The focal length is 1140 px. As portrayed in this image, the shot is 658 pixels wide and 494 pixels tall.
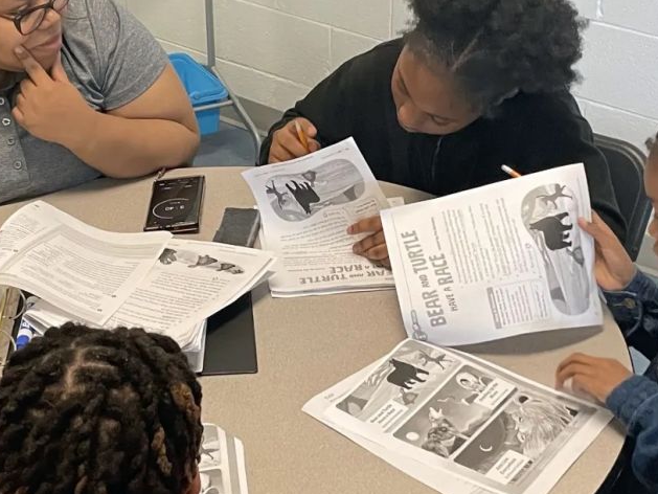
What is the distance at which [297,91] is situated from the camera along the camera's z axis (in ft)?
11.3

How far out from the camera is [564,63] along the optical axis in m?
1.74

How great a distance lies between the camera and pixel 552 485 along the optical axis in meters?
1.20

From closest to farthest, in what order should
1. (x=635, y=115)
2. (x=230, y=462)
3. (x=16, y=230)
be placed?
(x=230, y=462)
(x=16, y=230)
(x=635, y=115)

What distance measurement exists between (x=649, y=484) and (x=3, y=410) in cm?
70

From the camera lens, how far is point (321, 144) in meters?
2.02

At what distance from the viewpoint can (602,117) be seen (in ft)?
9.17

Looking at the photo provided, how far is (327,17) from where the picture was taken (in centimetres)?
323

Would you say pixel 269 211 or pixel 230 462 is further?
pixel 269 211

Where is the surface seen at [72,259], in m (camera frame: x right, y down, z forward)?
(-0.35, 0.02, 1.58)

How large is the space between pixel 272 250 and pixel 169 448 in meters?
0.77

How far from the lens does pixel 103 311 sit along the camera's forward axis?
4.80ft

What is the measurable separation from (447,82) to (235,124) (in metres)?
2.04

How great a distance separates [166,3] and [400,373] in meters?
2.52

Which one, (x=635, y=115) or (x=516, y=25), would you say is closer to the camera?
(x=516, y=25)

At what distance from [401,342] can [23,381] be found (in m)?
0.64

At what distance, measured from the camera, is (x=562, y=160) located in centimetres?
175

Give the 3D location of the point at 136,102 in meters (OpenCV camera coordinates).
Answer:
(-0.32, -0.24, 1.89)

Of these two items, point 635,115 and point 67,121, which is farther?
point 635,115

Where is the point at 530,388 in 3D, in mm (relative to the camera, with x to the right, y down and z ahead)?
(243, 170, 1363)

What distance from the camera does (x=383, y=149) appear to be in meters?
1.98

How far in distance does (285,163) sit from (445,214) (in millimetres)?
405

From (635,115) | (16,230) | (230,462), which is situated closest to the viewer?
(230,462)
